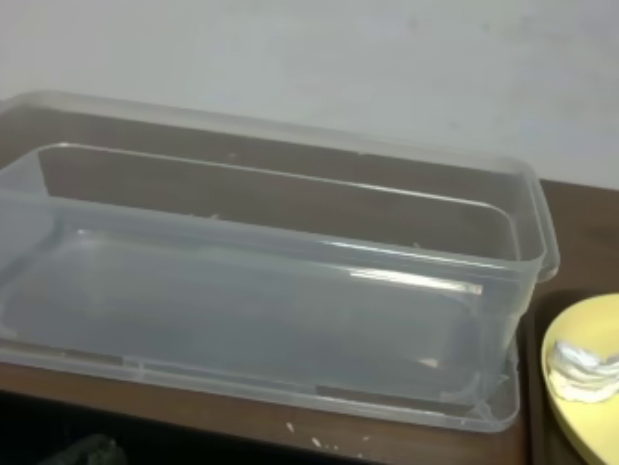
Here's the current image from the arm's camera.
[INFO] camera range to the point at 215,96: 24.1 inches
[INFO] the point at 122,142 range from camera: 16.3 inches
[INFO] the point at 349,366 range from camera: 12.4 inches
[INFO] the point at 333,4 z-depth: 21.5 inches
